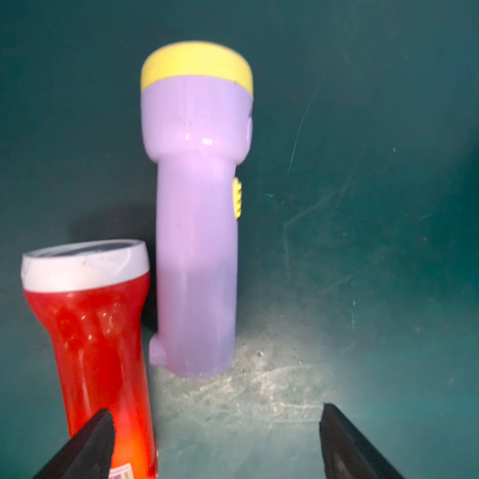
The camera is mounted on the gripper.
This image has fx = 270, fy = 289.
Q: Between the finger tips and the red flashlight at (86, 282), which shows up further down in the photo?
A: the finger tips
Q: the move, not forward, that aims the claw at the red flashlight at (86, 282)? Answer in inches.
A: left 1.8 in, up 1.4 in
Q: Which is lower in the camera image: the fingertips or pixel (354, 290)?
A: the fingertips
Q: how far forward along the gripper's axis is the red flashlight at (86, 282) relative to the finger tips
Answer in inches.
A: about 0.7 in
